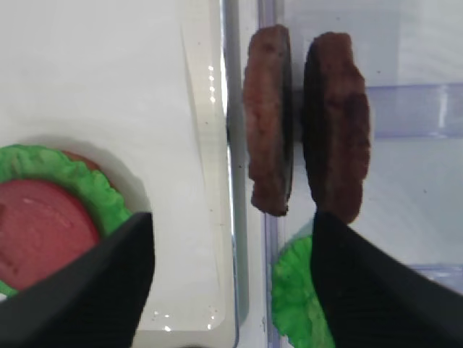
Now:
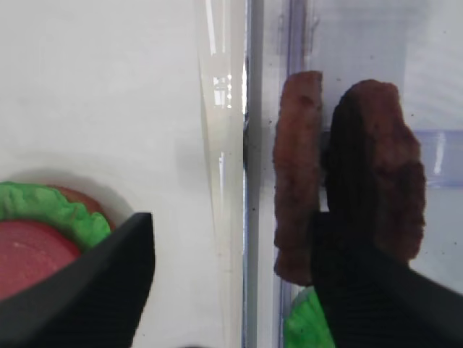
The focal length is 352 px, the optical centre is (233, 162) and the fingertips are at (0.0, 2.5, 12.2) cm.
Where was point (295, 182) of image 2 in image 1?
[260, 116]
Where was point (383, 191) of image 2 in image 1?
[334, 120]
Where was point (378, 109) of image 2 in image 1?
[331, 53]
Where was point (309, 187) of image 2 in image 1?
[273, 120]
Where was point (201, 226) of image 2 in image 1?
[192, 184]
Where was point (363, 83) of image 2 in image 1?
[322, 36]
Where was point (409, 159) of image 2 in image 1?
[353, 90]
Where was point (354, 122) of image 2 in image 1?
[314, 69]
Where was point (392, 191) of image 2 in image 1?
[341, 118]
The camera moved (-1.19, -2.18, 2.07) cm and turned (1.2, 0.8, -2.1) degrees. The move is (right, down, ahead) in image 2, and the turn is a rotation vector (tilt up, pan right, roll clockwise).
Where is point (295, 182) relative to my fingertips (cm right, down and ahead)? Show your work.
Match in image 1: (260, 116)
Lens distortion: small
With the camera's turn undone = (260, 116) rotated by (-1.2, -0.8, 2.1) degrees = (257, 124)
Disparity in y = 124 − 182 = -58 px
Pixels from centre = 124 − 162 = -38 px
Depth = (focal length × move down − pixels from centre × move ahead) / disparity = (352 × (-2.18) − (-38) × 2.07) / (-58) = (-767.36 − (-78.66)) / (-58) = -688.7 / (-58) = 11.9 cm
Right of the camera = (x − centre x) × depth / focal length = (295 − 233) × 11.9 / 352 = 2.1 cm
Down from the camera = (y − centre y) × depth / focal length = (182 − 162) × 11.9 / 352 = 0.7 cm
From the fingertips = (right, down, depth) − fingertips = (2.1, 0.7, 11.9) − (0.0, 2.5, 12.2) = (2.1, -1.8, -0.3) cm
If I closed now, would that point be between the fingertips? no
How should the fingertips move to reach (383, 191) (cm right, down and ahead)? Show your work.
Match in image 1: (334, 120)
Lens distortion: small
With the camera's turn undone = (334, 120) rotated by (-1.2, -0.8, 2.1) degrees = (330, 131)
Disparity in y = 131 − 191 = -60 px
Pixels from centre = 131 − 162 = -31 px
Depth = (focal length × move down − pixels from centre × move ahead) / disparity = (352 × (-2.18) − (-31) × 2.07) / (-60) = (-767.36 − (-64.17)) / (-60) = -703.19 / (-60) = 11.7 cm
Right of the camera = (x − centre x) × depth / focal length = (383 − 233) × 11.7 / 352 = 5.0 cm
Down from the camera = (y − centre y) × depth / focal length = (191 − 162) × 11.7 / 352 = 1.0 cm
From the fingertips = (right, down, depth) − fingertips = (5.0, 1.0, 11.7) − (0.0, 2.5, 12.2) = (5.0, -1.5, -0.5) cm
If I closed now, would that point be between the fingertips? maybe
